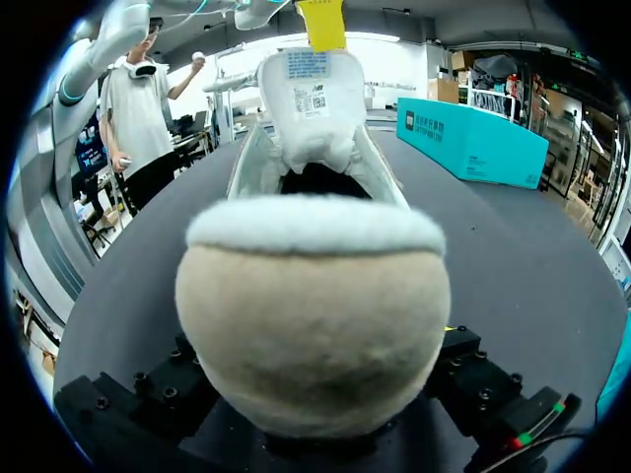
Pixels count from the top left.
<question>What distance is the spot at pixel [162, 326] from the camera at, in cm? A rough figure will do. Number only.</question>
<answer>12</answer>
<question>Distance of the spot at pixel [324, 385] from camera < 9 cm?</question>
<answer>Yes.</answer>
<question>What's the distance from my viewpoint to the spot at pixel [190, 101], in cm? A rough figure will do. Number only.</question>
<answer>246</answer>
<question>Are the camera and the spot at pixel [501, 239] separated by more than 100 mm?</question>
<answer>Yes.</answer>
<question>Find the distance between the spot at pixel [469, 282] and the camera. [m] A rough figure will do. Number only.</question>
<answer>0.15</answer>
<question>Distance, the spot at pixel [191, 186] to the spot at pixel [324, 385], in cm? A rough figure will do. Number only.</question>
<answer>47</answer>
